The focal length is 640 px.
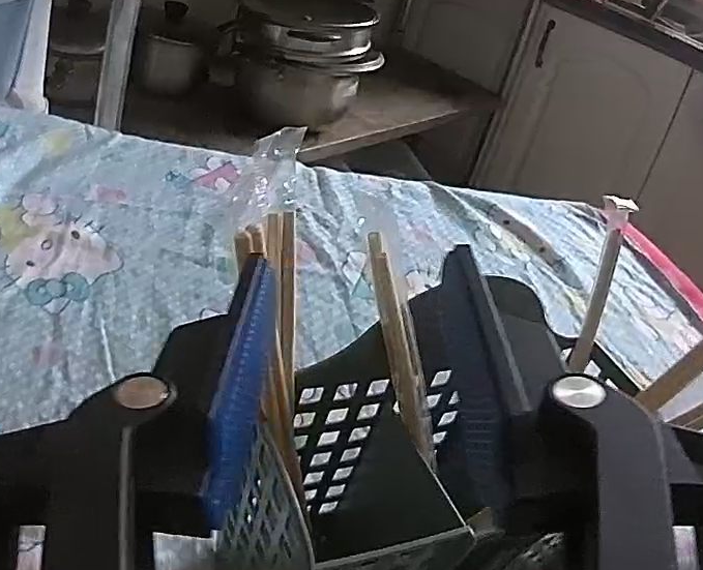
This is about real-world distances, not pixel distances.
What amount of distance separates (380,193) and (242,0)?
1.677 ft

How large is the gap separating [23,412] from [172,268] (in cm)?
16.8

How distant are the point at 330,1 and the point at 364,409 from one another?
93.8 cm

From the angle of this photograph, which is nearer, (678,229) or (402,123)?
(402,123)

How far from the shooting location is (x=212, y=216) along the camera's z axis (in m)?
0.509

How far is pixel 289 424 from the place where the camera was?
0.727 ft

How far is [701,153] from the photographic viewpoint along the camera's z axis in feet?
4.368

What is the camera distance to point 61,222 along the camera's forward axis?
439mm

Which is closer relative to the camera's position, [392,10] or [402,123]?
[402,123]

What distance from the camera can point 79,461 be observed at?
0.070 m

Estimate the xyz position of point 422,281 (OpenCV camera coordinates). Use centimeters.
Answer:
(5.8, -0.2, 52.0)

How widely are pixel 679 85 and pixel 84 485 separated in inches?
61.08

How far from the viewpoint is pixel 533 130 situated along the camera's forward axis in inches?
61.84

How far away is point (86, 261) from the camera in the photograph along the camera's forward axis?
1.374 feet

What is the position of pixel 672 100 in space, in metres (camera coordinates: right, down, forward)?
(0.765, -0.398, 1.332)

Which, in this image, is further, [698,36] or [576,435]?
[698,36]

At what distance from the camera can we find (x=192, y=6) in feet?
3.480

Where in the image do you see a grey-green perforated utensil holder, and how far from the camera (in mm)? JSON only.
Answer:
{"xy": [361, 489], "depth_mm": 281}
